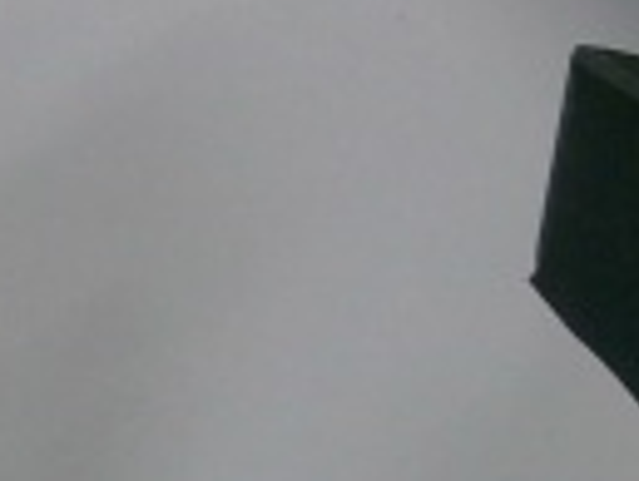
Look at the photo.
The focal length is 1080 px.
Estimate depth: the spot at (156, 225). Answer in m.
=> Approximately 0.18 m
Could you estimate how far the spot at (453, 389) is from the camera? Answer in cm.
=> Approximately 19 cm
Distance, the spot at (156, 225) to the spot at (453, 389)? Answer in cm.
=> Approximately 6 cm
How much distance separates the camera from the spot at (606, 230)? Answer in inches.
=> Approximately 4 in
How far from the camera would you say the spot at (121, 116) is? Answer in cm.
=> Approximately 19 cm
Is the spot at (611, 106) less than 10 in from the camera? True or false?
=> True
